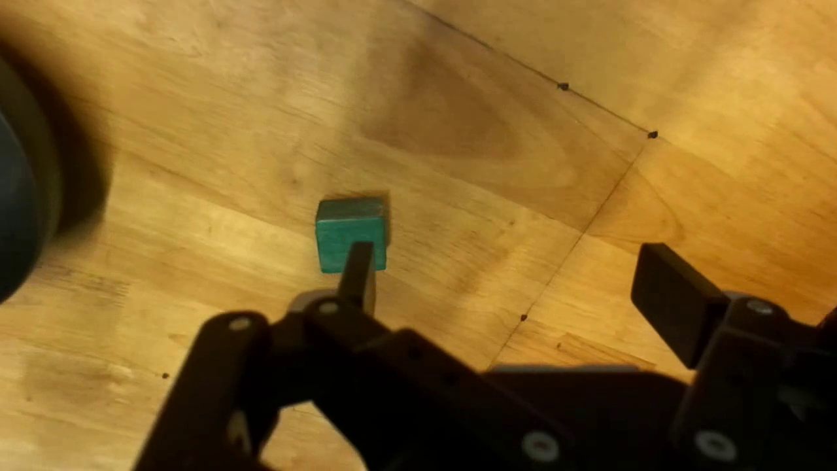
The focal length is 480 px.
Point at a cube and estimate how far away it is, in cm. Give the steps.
Location: (335, 241)
Endpoints: (316, 235), (389, 231)
Apparent size = √((389 − 316)² + (235 − 231)²) = 73 px
True size ≈ 4.2 cm
Depth = focal length × true size ÷ apparent size = 480 × 4.2 ÷ 73 = 27.6 cm
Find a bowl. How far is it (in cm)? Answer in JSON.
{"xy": [19, 197], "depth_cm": 25.1}
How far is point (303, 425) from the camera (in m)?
0.369
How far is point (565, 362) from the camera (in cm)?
36.1
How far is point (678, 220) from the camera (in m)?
0.315
